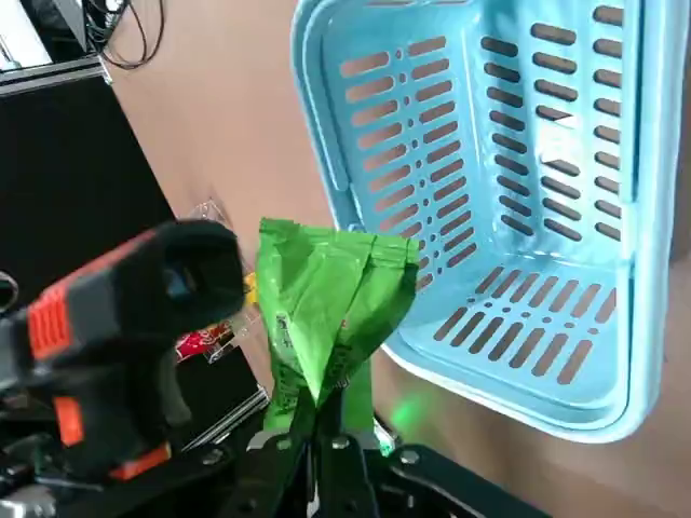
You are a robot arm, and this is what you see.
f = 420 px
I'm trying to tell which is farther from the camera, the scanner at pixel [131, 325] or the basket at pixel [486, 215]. The basket is more distant.
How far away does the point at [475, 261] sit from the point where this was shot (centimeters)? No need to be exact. Close to 46 cm.
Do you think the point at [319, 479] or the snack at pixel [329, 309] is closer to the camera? Should be the point at [319, 479].
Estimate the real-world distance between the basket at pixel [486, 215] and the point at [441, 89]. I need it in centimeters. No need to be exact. I'd say 14 cm.
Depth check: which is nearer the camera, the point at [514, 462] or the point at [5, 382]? Pretty sure it's the point at [5, 382].
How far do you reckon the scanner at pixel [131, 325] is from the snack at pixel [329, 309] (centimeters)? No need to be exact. It comes to 9 cm.
